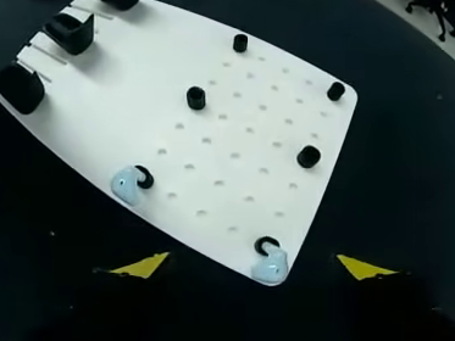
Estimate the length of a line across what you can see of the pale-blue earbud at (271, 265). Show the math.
Physical size ≈ 1.4 cm
Edge pixels: (258, 259), (287, 274)
Apparent size = sqrt((287 - 258)^2 + (274 - 259)^2) = 33 px
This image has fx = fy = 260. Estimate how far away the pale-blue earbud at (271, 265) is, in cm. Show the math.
Depth = focal length * physical size / apparent size = 260 * 1.4 / 33 = 11.0 cm
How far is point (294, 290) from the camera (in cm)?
14.2
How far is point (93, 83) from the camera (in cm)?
15.7
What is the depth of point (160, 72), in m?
0.168
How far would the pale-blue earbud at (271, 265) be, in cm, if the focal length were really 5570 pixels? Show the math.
Depth = focal length * physical size / apparent size = 5570 * 1.4 / 33 = 236.3 cm
